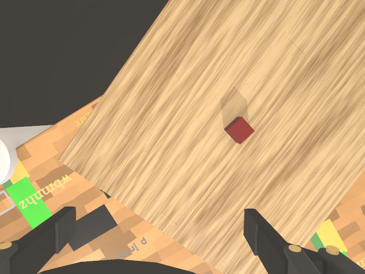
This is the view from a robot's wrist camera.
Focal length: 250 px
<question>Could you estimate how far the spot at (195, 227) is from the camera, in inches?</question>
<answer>16 in</answer>
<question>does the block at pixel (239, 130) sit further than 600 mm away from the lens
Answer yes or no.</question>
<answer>no</answer>
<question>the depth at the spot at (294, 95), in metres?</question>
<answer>0.38 m</answer>
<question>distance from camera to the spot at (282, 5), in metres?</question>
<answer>0.37 m</answer>
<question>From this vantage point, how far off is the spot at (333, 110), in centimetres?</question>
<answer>38 cm</answer>
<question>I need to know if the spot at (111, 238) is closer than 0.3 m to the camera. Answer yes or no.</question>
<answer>no</answer>
